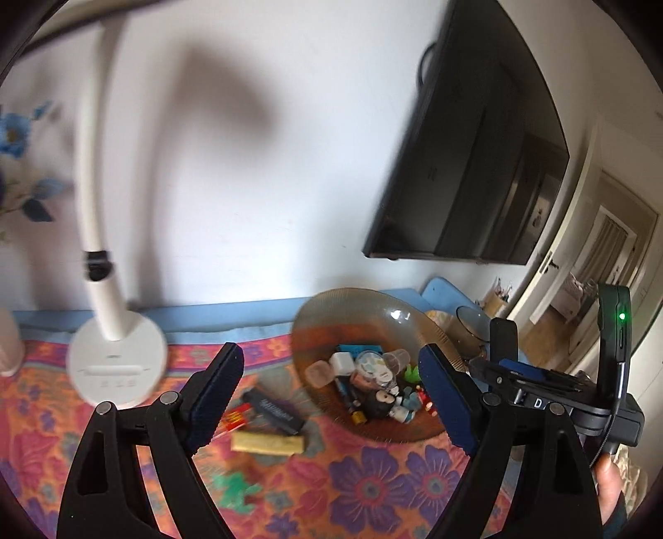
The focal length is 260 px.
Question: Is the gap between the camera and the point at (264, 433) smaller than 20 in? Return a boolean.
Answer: true

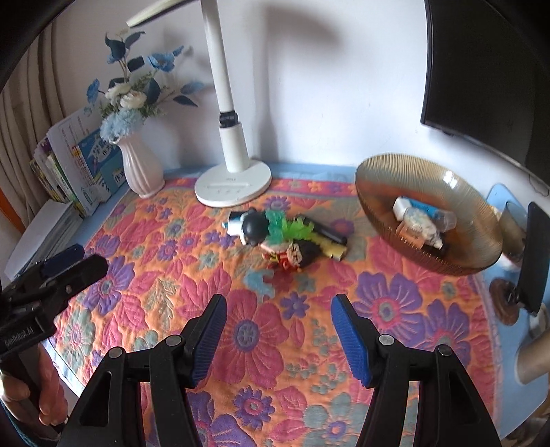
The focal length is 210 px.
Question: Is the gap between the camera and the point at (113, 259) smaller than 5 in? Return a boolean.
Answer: false

